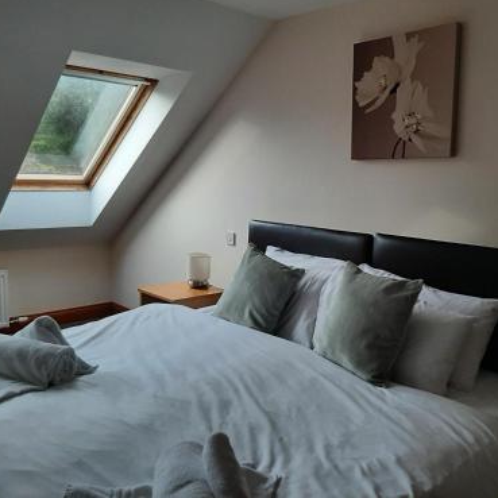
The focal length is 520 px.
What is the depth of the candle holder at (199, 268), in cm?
373.6
